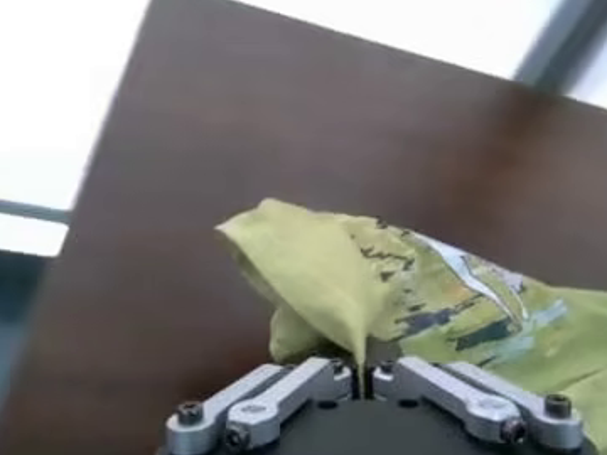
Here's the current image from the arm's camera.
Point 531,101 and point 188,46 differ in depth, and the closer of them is point 188,46.
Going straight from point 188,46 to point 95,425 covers 32.8 cm.
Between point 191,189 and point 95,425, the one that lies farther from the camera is point 191,189.
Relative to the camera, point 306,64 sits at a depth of 51.2 cm.
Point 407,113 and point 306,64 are 10.4 cm apart.
